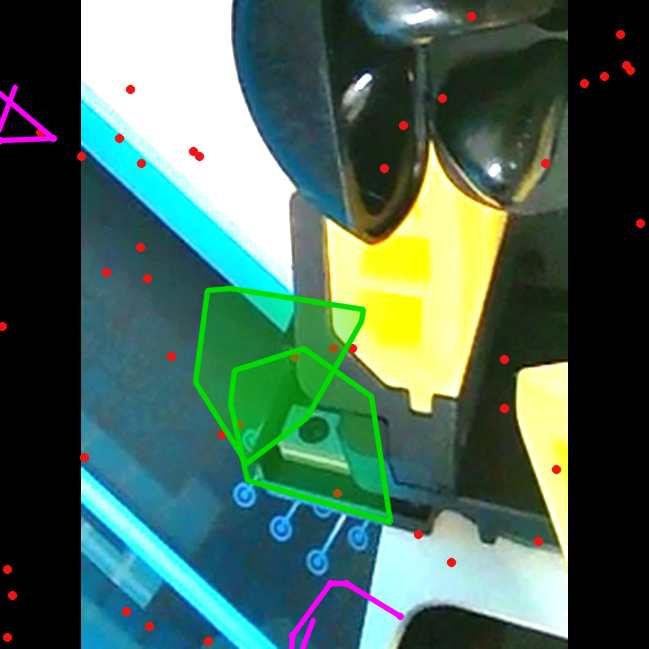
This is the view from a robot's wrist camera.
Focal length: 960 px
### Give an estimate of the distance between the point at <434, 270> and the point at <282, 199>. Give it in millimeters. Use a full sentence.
The straight-line distance between the point at <434, 270> and the point at <282, 199> is 565 millimeters.

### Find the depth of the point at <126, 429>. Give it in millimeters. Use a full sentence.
From the lens, the point at <126, 429> is about 703 millimeters away.

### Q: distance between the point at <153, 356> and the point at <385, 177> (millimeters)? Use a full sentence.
Between the point at <153, 356> and the point at <385, 177>, the distance is 637 millimeters.

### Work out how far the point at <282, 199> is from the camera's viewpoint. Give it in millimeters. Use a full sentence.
Seen from the camera, the point at <282, 199> lies at a depth of 697 millimeters.

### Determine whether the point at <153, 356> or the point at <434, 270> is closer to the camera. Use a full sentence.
Between the point at <434, 270> and the point at <153, 356>, the nearer to the camera turns out to be the point at <434, 270>.

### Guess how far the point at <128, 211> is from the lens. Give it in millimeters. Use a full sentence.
The point at <128, 211> appears at a camera distance of 780 millimeters.

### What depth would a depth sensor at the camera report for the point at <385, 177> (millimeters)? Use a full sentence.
In this image, the depth of the point at <385, 177> is roughly 118 millimeters.

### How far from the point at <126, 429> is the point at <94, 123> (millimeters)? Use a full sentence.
The direct distance between the point at <94, 123> and the point at <126, 429> works out to 247 millimeters.

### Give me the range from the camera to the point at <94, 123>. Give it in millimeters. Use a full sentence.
The point at <94, 123> has a depth from the camera of 754 millimeters.

